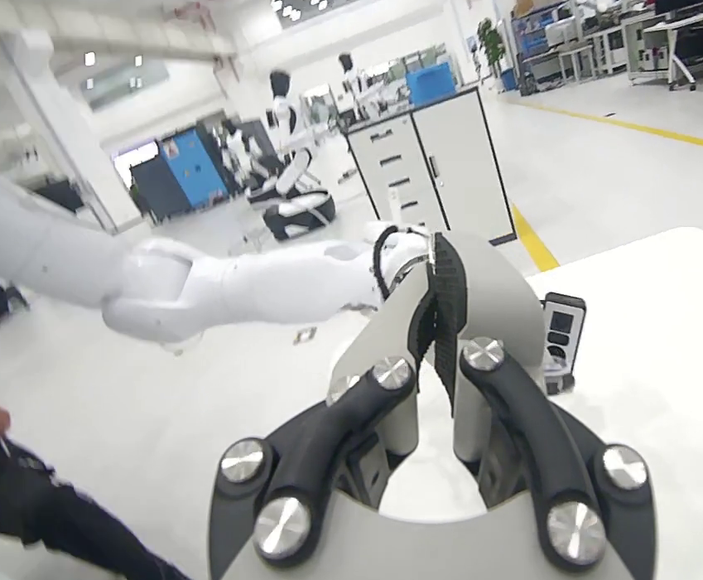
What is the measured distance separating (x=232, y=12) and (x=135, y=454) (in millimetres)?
6763

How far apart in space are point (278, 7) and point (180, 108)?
89.06 inches

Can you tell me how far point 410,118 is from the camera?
206.6 cm

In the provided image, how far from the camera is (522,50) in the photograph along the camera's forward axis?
5240mm

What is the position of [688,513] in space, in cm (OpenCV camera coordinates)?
(23.9, 16.2, 25.0)

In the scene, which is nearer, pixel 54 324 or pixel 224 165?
pixel 54 324

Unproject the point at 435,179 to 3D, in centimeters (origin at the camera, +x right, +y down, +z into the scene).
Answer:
(48.3, -63.2, 219.7)

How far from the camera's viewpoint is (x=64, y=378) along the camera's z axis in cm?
333.8

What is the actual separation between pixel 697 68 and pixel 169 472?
574.3cm

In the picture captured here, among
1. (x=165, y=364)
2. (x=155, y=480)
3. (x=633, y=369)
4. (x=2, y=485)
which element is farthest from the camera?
(x=165, y=364)

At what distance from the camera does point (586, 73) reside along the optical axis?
5.290 metres

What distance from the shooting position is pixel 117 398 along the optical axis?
2.715 meters

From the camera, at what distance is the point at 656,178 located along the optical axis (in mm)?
2157

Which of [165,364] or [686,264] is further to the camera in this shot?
[165,364]

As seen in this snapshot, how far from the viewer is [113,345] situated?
362.2cm

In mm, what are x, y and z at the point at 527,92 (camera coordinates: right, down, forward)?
(2782, -3143, 5756)

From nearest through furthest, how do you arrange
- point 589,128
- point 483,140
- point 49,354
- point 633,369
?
point 633,369 → point 483,140 → point 589,128 → point 49,354

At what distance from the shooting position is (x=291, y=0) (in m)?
6.108

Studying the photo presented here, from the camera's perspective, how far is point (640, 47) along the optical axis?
4160 mm

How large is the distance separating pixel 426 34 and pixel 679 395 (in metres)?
7.116

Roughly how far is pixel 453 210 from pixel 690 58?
3823 millimetres

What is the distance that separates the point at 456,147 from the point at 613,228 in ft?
3.136
